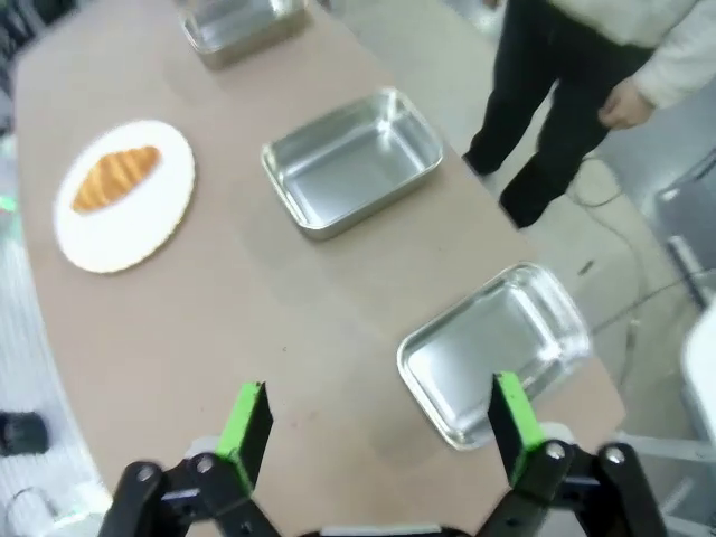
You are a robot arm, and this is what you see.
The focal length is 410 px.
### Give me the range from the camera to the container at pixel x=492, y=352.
It's roughly 16.5 in from the lens.

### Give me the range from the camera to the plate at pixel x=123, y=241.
It's roughly 17.7 in from the lens.

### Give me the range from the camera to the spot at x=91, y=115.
It's roughly 20.7 in from the lens.

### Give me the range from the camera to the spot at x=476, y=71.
It's roughly 66.2 in from the lens.

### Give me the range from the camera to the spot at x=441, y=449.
It's roughly 15.5 in from the lens.

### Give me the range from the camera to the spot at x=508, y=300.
It's roughly 16.9 in from the lens.

